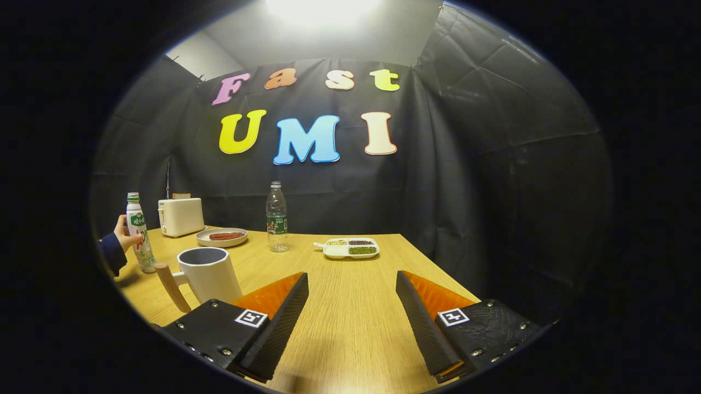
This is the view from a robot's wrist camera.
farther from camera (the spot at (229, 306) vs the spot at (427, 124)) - the spot at (427, 124)
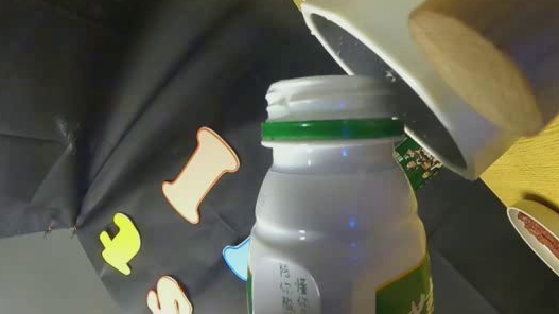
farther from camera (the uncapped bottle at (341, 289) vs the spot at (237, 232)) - the spot at (237, 232)
